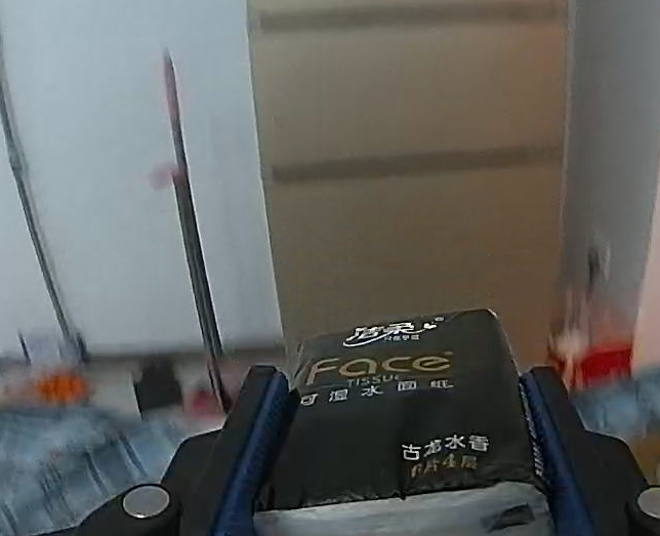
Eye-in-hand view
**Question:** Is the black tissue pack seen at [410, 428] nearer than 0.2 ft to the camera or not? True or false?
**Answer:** False.

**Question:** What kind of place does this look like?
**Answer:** A room inside a home

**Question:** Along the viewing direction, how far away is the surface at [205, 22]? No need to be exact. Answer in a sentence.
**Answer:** The z-distance from the camera to the surface at [205, 22] is 5 ft.

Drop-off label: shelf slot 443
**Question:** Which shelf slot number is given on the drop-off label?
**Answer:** The label gives shelf slot 443.

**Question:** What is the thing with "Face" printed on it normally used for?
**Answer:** It holds soft tissues for wiping the face or hands.

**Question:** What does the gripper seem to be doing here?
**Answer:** Holding a packaged item

